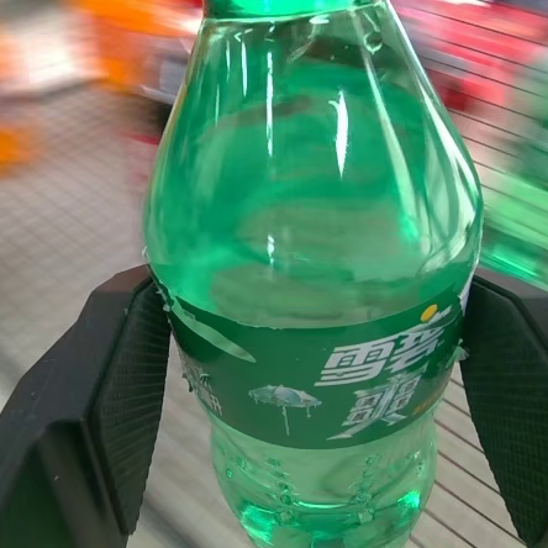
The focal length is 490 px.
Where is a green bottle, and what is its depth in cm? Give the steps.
Pixel: (338, 362)
Edge pixels: (147, 251), (478, 251)
Size in the image = 478 - 147 = 331 px
True size ≈ 5.1 cm
Distance from the camera = focal length · true size / size in the image = 490 · 5.1 / 331 = 7.5 cm
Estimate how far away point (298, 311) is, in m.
0.068
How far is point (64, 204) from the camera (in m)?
0.319
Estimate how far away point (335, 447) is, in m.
0.084
